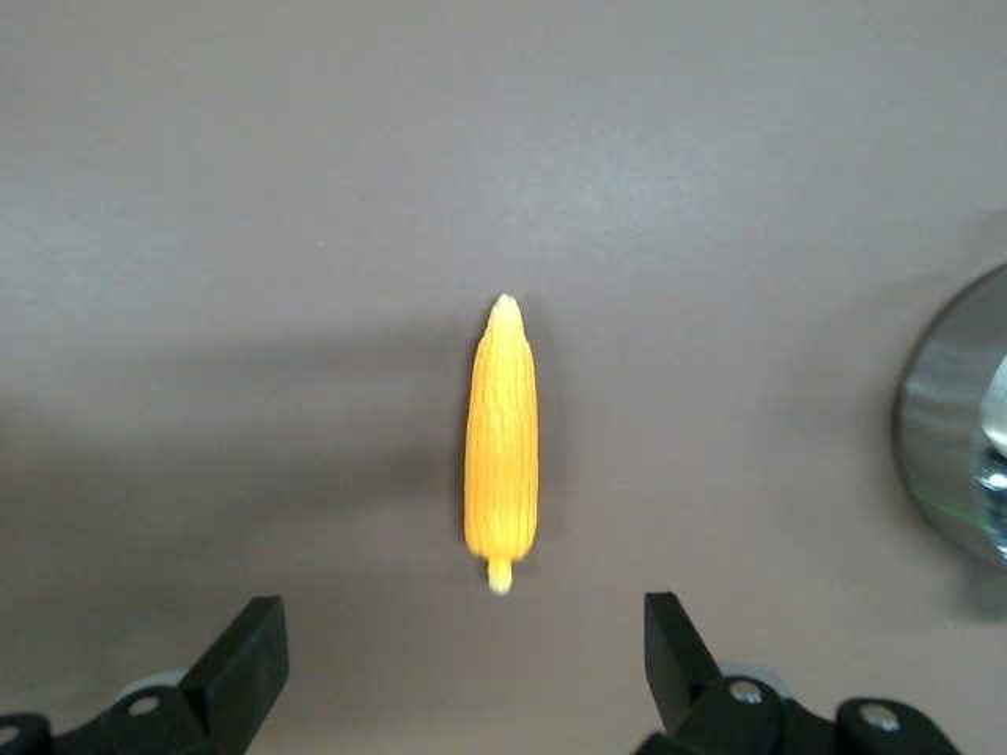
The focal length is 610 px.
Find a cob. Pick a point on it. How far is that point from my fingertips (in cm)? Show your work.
Where the fingertips would meet: pixel (467, 601), depth: about 16.4 cm
Cob: pixel (501, 442), depth: about 39.2 cm
Forward = object depth - fingertip depth = 39.2 - 16.4 = 22.8 cm
Right of the fingertips: about 0.7 cm
Down from the fingertips: about -1.9 cm
Distance = sqrt(forward^2 + right^2 + down^2) = sqrt(22.8^2 + 0.7^2 + (-1.9)^2) = 22.9 cm
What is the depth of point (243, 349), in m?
0.42
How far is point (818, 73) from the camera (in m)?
0.38
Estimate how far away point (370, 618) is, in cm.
46.2
